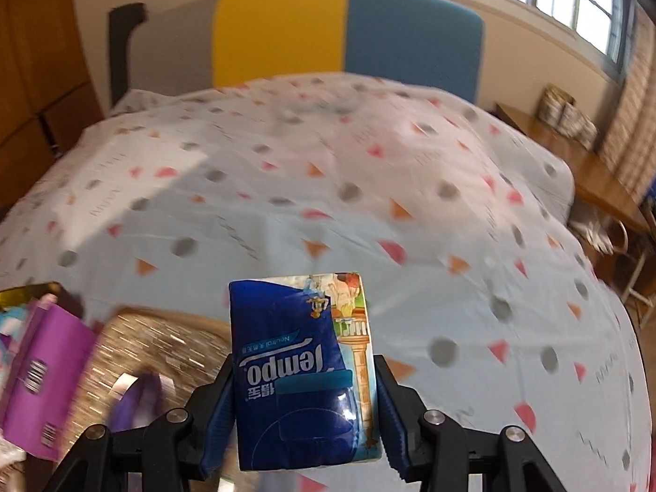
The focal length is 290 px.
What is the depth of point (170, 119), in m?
0.534
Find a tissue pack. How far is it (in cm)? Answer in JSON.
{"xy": [304, 373], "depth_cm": 9.5}
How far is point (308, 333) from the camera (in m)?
0.101
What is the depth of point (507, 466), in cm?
5.1
